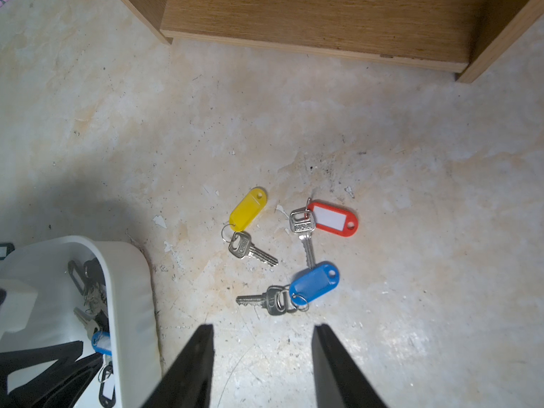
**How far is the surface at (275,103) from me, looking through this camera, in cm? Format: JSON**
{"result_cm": 24.7}

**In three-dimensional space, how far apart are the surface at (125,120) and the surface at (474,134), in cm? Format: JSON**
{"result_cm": 36.0}

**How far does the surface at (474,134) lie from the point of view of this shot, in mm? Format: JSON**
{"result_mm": 211}

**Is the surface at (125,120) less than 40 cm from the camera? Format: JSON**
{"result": true}

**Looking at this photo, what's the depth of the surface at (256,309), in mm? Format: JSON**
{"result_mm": 239}

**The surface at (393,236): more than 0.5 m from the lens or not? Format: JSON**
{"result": false}

